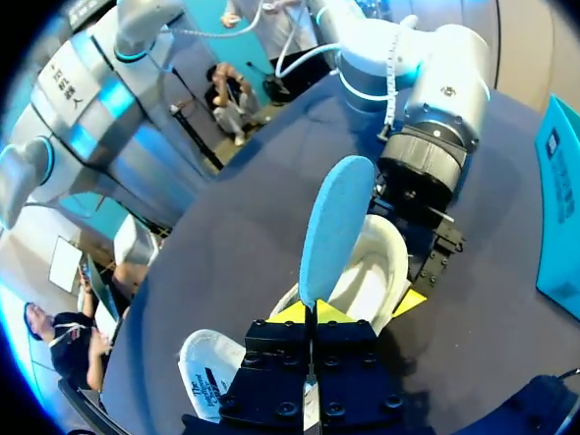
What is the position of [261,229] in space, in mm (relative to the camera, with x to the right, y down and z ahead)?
(-47, 19, 332)

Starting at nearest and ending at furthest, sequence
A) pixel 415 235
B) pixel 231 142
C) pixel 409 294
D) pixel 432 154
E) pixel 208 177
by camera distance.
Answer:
pixel 432 154, pixel 409 294, pixel 415 235, pixel 208 177, pixel 231 142

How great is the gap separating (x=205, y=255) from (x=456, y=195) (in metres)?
0.425

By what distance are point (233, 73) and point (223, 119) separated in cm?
48.9

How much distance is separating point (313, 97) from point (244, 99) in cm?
162.3

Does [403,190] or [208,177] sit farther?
[208,177]

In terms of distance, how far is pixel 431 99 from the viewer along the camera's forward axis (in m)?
0.143

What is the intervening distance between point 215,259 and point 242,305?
0.335ft

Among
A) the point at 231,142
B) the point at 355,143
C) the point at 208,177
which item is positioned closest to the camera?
the point at 355,143

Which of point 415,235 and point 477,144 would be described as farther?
point 415,235

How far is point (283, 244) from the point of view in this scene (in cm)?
30.1

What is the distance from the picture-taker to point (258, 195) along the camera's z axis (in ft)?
1.226

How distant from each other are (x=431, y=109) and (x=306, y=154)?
25.8 centimetres

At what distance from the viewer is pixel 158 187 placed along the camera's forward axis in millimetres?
619

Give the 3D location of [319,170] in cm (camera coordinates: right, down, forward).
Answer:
(5.1, -8.2, 34.9)

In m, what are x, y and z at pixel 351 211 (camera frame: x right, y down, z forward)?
(0.034, -0.003, 0.113)

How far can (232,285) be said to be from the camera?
0.985 ft

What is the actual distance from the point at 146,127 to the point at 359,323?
2.516ft

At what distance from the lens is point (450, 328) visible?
0.155m

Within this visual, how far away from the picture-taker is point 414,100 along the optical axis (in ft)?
0.530

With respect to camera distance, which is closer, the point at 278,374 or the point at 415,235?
the point at 278,374

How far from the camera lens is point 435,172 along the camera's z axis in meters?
0.112

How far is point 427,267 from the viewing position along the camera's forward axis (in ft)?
0.534
